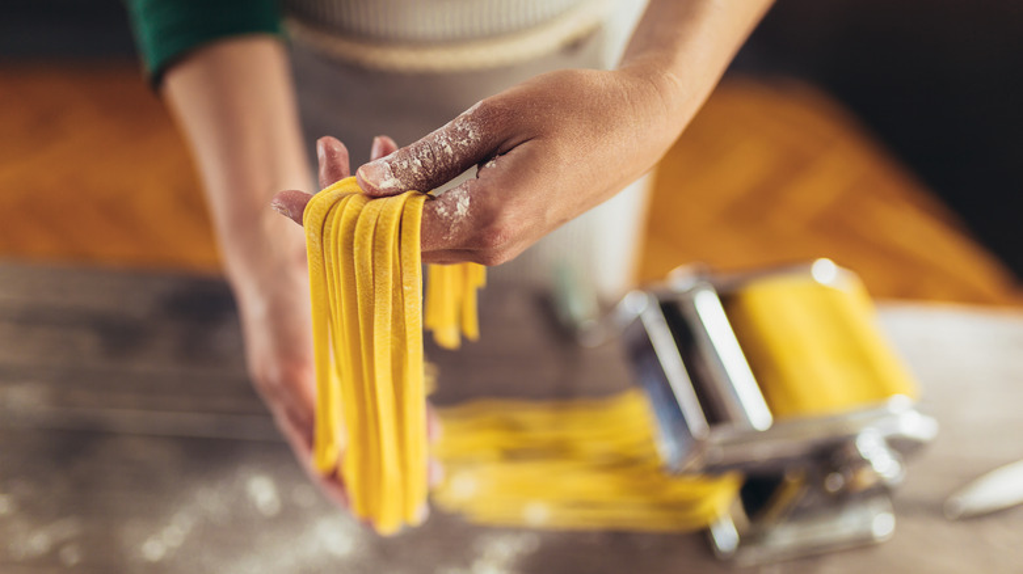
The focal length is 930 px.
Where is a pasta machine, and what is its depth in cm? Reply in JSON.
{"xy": [778, 404], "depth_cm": 46.2}
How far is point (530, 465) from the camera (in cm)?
55.8
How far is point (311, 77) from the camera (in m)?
0.59
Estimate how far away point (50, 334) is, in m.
0.60
